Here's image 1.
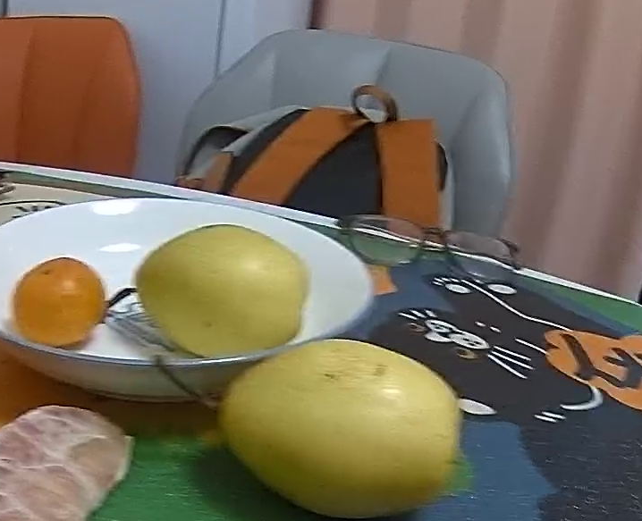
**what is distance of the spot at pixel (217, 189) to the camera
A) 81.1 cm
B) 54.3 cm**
A

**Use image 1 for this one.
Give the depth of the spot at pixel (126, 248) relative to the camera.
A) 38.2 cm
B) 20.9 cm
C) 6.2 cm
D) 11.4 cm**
A

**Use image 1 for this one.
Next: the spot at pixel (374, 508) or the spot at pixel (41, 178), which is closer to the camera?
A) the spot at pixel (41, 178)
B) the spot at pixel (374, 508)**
B

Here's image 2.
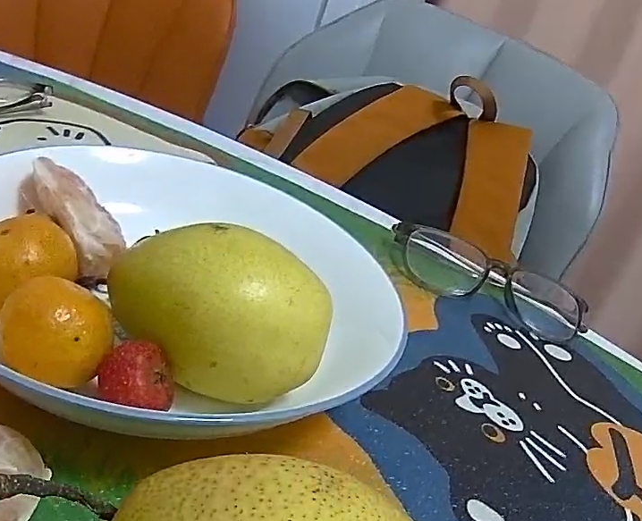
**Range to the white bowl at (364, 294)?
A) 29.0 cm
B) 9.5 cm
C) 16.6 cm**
A

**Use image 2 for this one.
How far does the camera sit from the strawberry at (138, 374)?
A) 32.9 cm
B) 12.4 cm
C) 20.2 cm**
C

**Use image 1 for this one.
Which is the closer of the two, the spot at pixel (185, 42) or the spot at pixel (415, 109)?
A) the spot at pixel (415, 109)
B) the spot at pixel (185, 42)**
A

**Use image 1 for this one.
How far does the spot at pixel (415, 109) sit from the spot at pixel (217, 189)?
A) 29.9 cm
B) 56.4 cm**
A

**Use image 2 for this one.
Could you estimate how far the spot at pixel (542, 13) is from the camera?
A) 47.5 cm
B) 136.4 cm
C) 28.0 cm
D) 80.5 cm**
B

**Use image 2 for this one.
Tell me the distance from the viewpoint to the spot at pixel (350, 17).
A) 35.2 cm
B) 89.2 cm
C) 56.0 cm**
B

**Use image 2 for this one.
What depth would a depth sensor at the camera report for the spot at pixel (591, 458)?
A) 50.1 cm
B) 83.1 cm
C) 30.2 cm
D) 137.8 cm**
C

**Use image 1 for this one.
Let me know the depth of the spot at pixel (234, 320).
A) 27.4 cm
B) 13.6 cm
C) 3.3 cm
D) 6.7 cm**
A

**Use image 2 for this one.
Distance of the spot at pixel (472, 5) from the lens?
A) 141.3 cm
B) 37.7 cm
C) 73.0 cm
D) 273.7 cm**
A

